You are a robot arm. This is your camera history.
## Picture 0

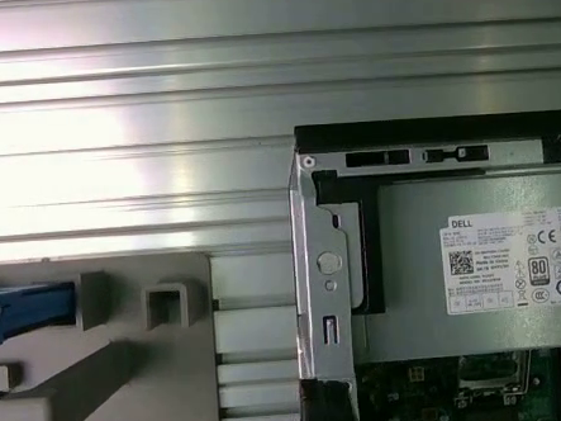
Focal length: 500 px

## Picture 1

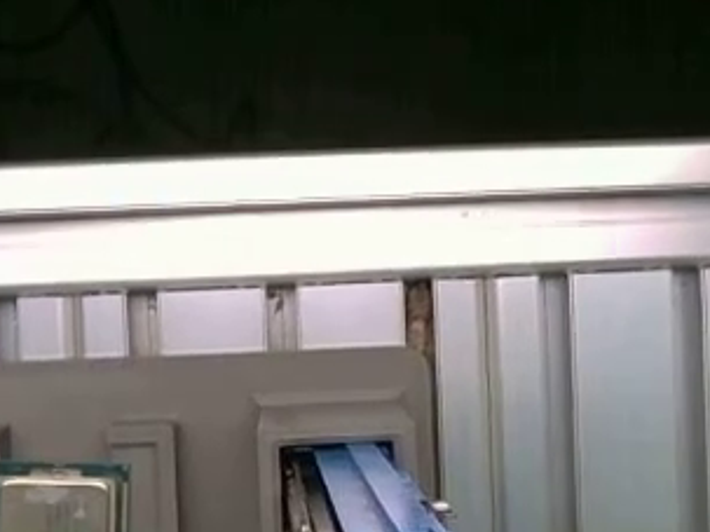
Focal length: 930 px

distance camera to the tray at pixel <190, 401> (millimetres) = 259
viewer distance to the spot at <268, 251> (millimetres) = 268
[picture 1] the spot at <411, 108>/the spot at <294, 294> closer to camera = spot at <294, 294>
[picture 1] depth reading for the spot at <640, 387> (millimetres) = 273
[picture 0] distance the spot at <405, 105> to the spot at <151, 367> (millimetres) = 271
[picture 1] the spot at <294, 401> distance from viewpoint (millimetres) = 255
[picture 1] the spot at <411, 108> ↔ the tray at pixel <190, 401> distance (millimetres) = 866
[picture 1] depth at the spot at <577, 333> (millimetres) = 272
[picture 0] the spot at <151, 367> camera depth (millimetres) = 365
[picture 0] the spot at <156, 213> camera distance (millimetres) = 376
